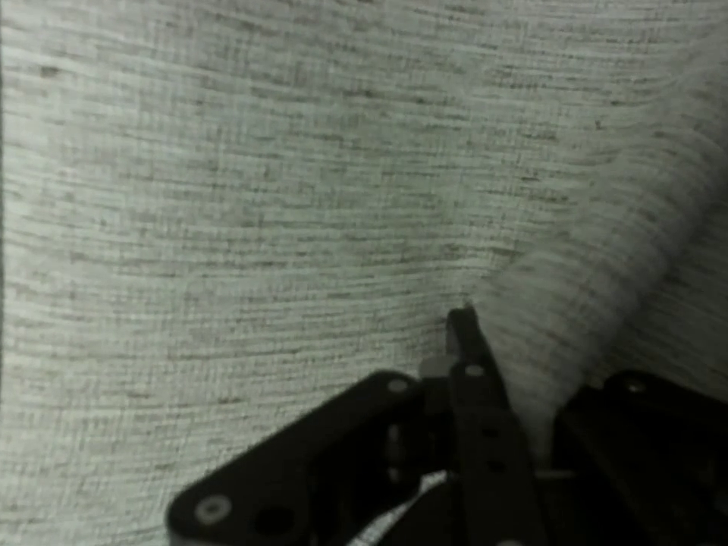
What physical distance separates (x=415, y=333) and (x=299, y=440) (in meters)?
0.075

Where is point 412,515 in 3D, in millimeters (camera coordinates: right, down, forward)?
(8, 38, 88)

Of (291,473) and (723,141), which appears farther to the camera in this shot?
(723,141)

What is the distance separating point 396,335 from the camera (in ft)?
0.557

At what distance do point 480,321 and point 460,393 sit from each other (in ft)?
0.128

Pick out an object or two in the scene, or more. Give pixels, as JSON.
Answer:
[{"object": "curtain", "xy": [224, 189]}]

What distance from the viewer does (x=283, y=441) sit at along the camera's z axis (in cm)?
10.2

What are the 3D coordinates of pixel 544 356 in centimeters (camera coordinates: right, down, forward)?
(4.2, 1.9, 12.9)

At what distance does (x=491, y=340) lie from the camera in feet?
0.463

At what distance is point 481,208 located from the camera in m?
0.170

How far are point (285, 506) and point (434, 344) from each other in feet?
0.305

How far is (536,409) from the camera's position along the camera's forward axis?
0.114 m

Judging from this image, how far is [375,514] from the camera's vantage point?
0.115 metres

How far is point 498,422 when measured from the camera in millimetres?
100

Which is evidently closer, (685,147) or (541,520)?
(541,520)

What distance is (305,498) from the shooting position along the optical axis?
9.1cm

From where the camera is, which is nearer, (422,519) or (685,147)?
(422,519)
